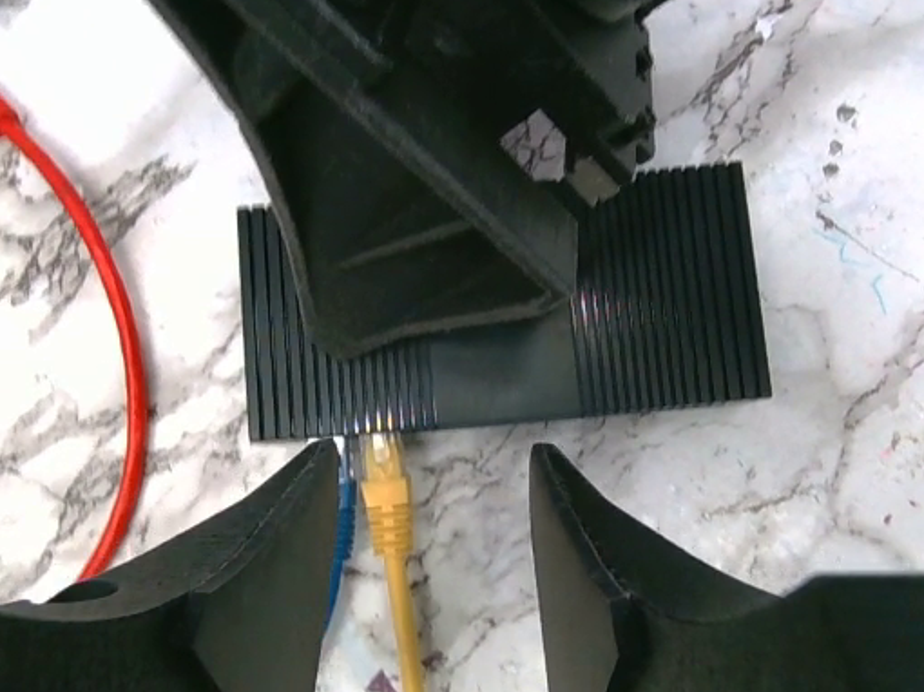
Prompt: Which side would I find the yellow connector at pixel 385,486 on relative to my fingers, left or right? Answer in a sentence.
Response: It's left for the yellow connector at pixel 385,486.

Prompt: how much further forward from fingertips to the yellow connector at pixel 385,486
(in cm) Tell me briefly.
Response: 2.2 centimetres along the approach axis.

